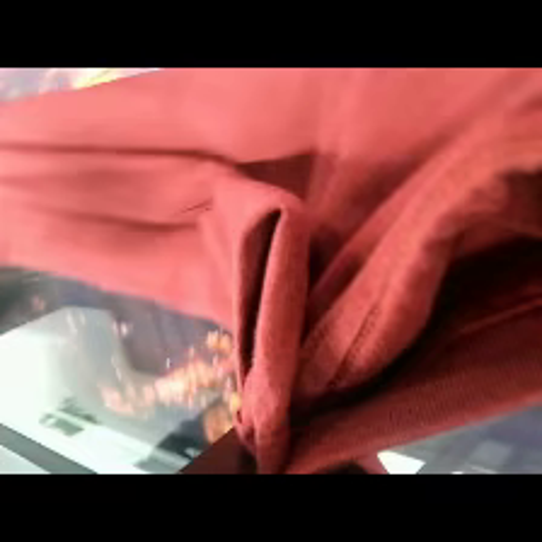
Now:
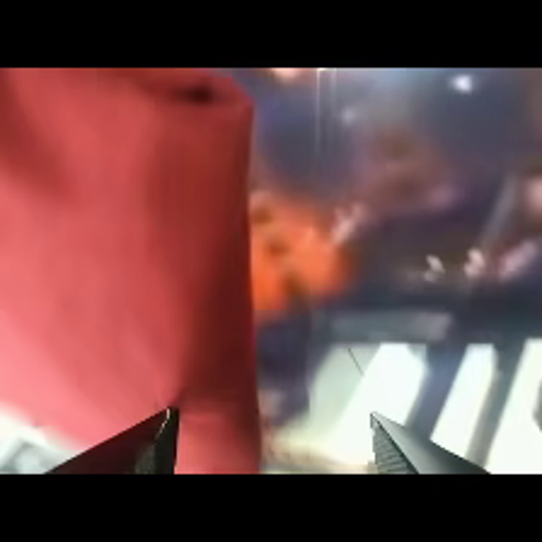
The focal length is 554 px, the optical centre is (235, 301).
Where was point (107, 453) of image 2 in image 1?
on the gripper
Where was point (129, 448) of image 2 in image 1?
on the gripper
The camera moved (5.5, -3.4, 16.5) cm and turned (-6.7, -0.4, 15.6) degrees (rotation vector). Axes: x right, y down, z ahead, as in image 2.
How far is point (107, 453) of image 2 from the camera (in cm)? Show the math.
Match in image 1: it moves with the camera, so can't triangulate
Depth ≈ 14.9 cm
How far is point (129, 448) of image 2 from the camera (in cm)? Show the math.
Match in image 1: it moves with the camera, so can't triangulate
Depth ≈ 15.3 cm
